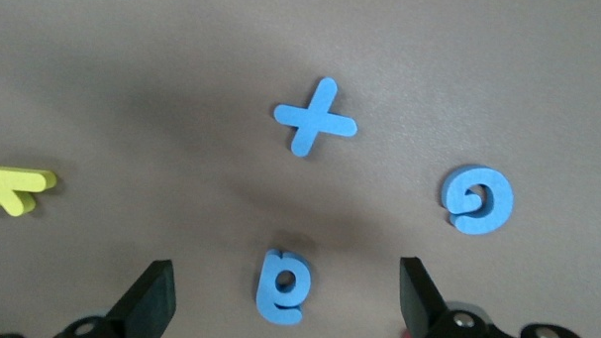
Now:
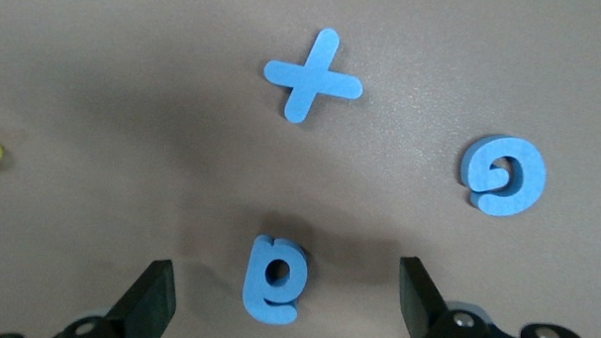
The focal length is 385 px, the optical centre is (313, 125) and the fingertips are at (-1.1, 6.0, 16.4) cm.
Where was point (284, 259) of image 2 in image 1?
[291, 270]
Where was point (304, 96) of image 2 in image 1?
[308, 134]
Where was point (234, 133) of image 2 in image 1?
[248, 163]
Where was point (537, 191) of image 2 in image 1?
[506, 213]
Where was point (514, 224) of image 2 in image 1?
[487, 241]
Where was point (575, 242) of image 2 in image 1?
[541, 256]
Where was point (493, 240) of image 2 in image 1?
[469, 254]
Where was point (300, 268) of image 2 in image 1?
[304, 277]
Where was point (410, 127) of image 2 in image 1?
[398, 158]
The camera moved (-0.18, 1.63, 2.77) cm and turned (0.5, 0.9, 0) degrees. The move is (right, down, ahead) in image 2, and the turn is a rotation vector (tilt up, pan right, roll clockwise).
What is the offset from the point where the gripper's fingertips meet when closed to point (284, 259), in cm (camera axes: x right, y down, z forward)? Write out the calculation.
Match in image 1: (291, 270)
Lens distortion: small
Corrected for the turn = (291, 270) rotated by (-0.5, -0.9, 0) degrees = (285, 274)
Shift in y = 274 − 259 = 15 px
Pixels from centre = 274 − 125 = 149 px
Depth = (focal length × move down − pixels from centre × move ahead) / shift = (385 × 1.63 − 149 × 2.77) / 15 = (627.55 − 412.73) / 15 = 214.82 / 15 = 14.3 cm
Right of the camera = (x − centre x) × depth / focal length = (284 − 313) × 14.3 / 385 = -1.1 cm
Down from the camera = (y − centre y) × depth / focal length = (259 − 125) × 14.3 / 385 = 5.0 cm
Offset = (right, down, depth) − fingertips = (-1.1, 5.0, 14.3) − (-1.1, 6.0, 16.4) = (0.0, -1.0, -2.1) cm
Would the fingertips close on that exact spot? maybe
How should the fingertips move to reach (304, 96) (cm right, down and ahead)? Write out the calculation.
Match in image 1: (308, 134)
Lens distortion: small
Corrected for the turn = (308, 134) rotated by (-0.5, -0.9, 0) degrees = (302, 137)
Shift in y = 137 − 96 = 41 px
Pixels from centre = 137 − 125 = 12 px
Depth = (focal length × move down − pixels from centre × move ahead) / shift = (385 × 1.63 − 12 × 2.77) / 41 = (627.55 − 33.24) / 41 = 594.31 / 41 = 14.5 cm
Right of the camera = (x − centre x) × depth / focal length = (304 − 313) × 14.5 / 385 = -0.3 cm
Down from the camera = (y − centre y) × depth / focal length = (96 − 125) × 14.5 / 385 = -1.1 cm
Offset = (right, down, depth) − fingertips = (-0.3, -1.1, 14.5) − (-1.1, 6.0, 16.4) = (0.8, -7.1, -1.9) cm
Would the fingertips close on that exact spot? no
